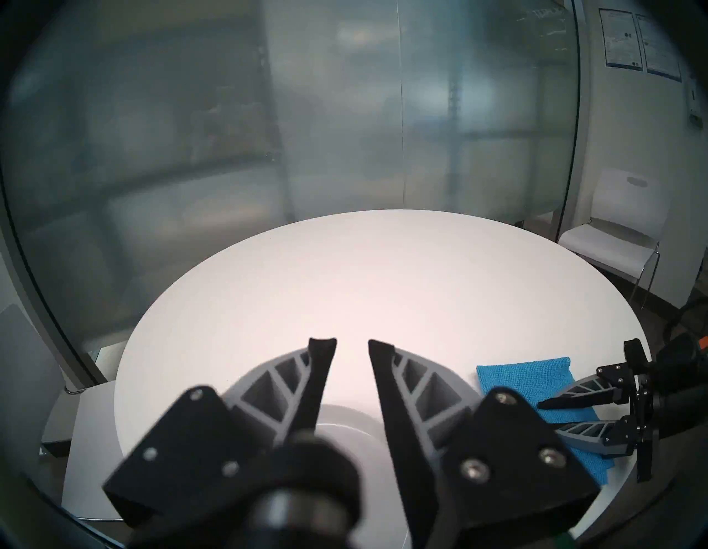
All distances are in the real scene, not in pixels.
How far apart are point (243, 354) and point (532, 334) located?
407 millimetres

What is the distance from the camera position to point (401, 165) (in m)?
1.036

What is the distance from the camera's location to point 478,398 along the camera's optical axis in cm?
7.9

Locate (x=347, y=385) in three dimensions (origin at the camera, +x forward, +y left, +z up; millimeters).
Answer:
(312, 5, -134)

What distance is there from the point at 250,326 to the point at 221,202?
58.3cm

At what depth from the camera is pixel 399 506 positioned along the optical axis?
19.5 cm

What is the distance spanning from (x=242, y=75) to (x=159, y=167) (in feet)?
1.187

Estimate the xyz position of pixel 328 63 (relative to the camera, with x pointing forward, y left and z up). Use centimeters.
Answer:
(77.6, 7.5, 65.9)

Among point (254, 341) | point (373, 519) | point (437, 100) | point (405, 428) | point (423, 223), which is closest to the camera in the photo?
point (405, 428)

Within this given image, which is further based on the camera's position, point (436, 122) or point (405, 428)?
point (436, 122)

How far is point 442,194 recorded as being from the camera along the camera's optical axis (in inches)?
46.43

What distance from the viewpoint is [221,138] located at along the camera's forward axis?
29.82 inches

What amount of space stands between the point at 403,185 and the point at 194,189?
0.761 m

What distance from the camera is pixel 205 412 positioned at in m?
0.067

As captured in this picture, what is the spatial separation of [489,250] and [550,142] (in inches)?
51.30

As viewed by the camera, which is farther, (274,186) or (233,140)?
(274,186)

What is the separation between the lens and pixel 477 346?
347 millimetres

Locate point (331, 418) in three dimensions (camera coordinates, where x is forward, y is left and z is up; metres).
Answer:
(0.272, 0.021, -0.153)

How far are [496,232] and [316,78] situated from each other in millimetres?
710

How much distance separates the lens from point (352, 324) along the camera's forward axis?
1.337 feet

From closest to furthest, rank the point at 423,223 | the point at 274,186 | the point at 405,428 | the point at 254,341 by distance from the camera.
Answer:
the point at 405,428 < the point at 254,341 < the point at 423,223 < the point at 274,186

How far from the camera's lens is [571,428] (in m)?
0.208

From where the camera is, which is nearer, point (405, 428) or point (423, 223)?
point (405, 428)
